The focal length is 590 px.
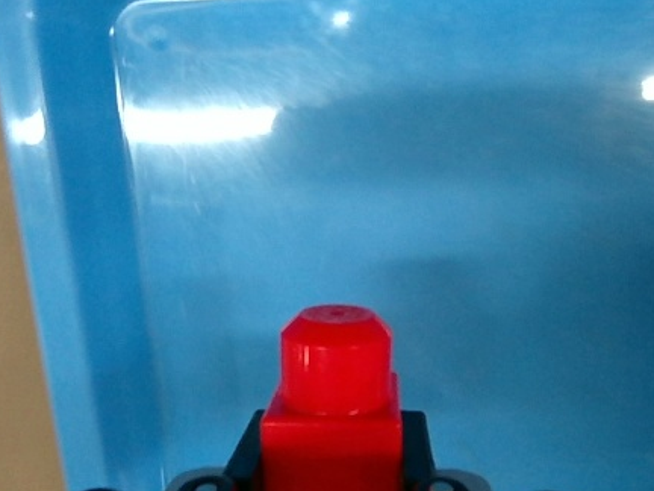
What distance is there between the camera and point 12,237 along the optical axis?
0.212 m

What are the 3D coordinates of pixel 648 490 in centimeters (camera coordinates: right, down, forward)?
(12.4, 9.4, 21.5)

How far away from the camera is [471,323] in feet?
0.679

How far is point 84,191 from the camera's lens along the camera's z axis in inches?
7.41

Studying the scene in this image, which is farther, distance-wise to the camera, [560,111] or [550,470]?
[550,470]

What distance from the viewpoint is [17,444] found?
228mm

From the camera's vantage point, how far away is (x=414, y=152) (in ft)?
0.644

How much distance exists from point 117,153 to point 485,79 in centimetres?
12.4

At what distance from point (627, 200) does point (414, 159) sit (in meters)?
0.076

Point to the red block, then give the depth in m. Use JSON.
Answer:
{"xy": [329, 459], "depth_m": 0.127}

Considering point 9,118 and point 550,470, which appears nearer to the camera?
point 9,118

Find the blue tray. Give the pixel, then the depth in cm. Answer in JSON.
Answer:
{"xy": [84, 256], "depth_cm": 18.9}

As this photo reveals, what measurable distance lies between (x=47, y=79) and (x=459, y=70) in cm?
12.5

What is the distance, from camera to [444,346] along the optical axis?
0.209 meters

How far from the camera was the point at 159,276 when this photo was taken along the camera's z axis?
0.211 metres

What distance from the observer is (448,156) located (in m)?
0.196

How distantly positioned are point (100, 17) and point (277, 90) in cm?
5.8

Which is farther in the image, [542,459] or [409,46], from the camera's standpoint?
[542,459]

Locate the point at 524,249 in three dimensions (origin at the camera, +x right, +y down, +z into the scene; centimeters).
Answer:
(6.9, 0.1, 20.1)
